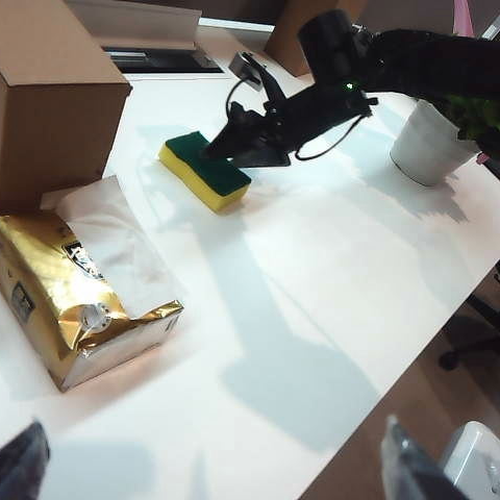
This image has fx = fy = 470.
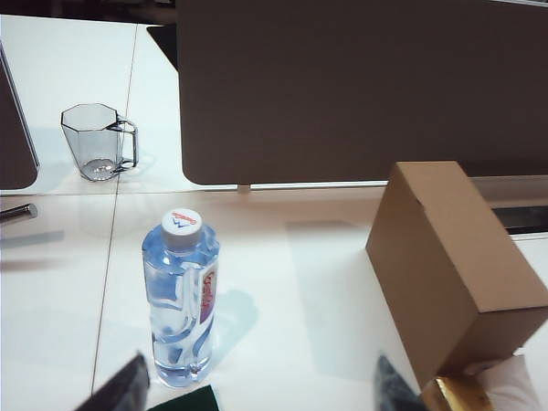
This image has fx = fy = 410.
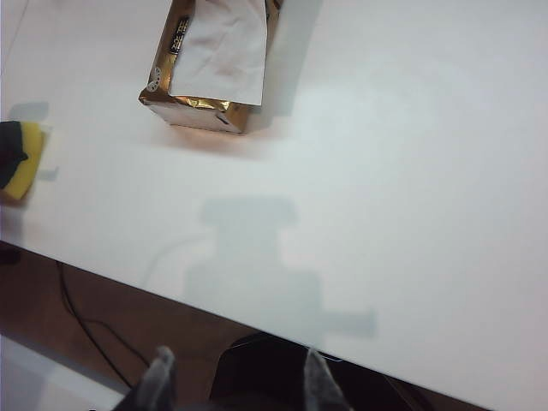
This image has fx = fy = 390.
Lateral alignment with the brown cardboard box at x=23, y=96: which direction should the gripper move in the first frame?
left
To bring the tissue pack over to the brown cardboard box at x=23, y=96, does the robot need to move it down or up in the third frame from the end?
up
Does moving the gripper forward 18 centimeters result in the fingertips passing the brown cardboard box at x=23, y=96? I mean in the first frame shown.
no
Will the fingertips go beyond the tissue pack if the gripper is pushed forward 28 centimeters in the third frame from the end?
yes
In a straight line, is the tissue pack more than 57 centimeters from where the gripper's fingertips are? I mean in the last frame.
no
